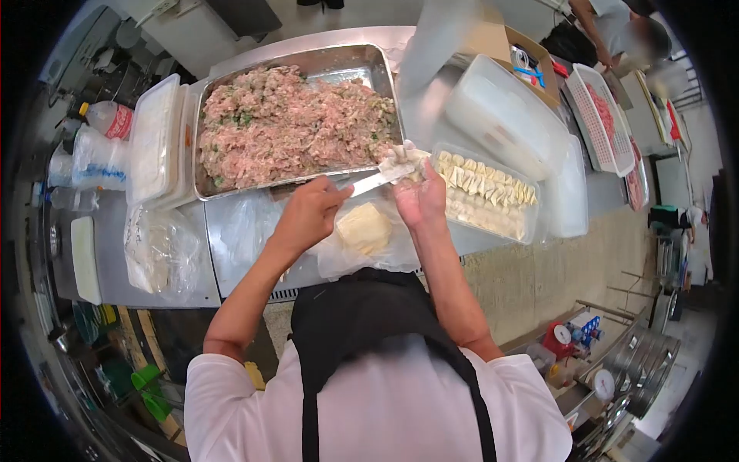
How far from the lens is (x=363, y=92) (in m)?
0.446

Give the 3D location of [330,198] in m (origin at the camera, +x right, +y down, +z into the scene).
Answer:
(-0.054, -0.045, 0.327)

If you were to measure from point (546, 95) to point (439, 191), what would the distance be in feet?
2.087

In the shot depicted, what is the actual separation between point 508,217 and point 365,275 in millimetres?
376

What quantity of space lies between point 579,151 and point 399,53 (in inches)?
25.14

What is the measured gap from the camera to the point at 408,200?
35.2 cm

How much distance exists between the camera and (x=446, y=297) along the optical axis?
13.77 inches

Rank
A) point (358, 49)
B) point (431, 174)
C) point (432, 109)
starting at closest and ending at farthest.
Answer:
point (431, 174) → point (358, 49) → point (432, 109)

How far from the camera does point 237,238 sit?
491 millimetres

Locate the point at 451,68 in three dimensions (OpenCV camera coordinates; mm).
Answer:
(238, -470, 536)

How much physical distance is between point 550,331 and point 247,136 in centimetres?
207.6

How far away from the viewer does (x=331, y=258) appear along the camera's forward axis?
0.471 m

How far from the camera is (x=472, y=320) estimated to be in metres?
0.339

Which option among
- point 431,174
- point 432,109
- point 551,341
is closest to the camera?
point 431,174

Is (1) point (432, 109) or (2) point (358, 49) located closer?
(2) point (358, 49)

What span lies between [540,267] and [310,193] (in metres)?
2.014

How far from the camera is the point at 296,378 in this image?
0.209m

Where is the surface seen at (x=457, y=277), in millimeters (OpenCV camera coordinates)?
(135, 72, 341)

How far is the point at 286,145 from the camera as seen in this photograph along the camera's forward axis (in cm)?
43.5

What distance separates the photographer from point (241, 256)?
0.494 meters

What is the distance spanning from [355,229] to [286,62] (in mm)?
448
